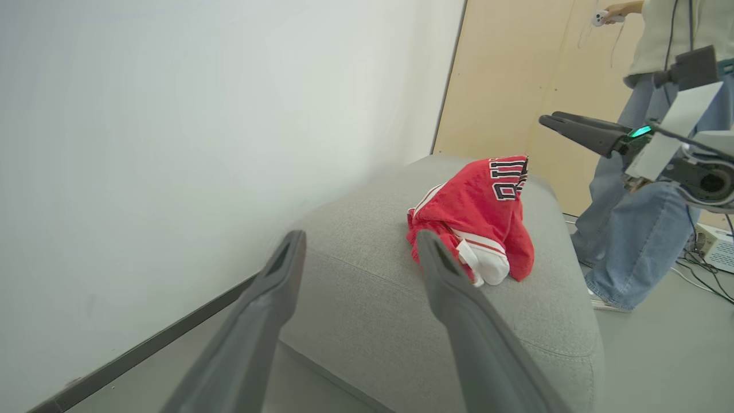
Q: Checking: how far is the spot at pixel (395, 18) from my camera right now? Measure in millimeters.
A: The spot at pixel (395, 18) sits about 1102 mm away.
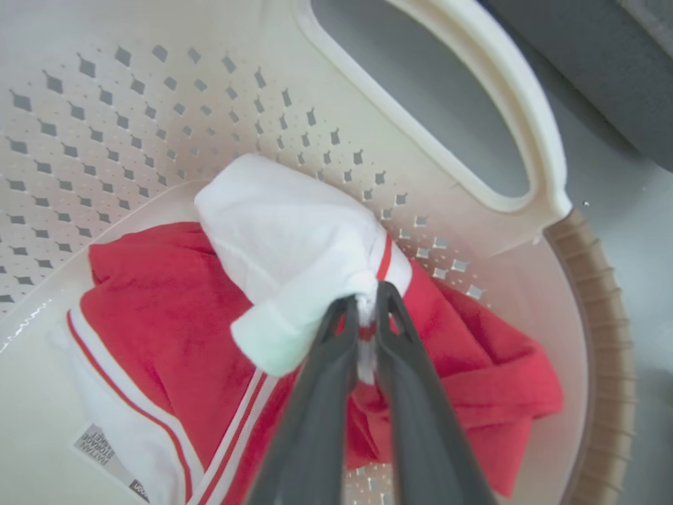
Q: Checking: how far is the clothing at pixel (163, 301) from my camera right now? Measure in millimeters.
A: The clothing at pixel (163, 301) sits about 192 mm away.
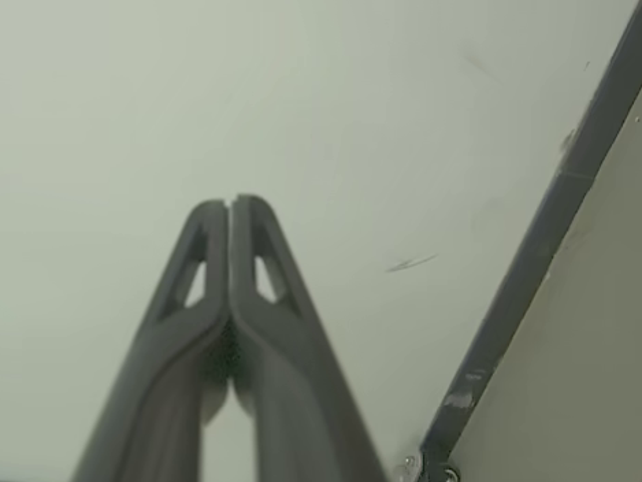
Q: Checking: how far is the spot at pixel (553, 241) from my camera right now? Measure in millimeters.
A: The spot at pixel (553, 241) sits about 892 mm away.
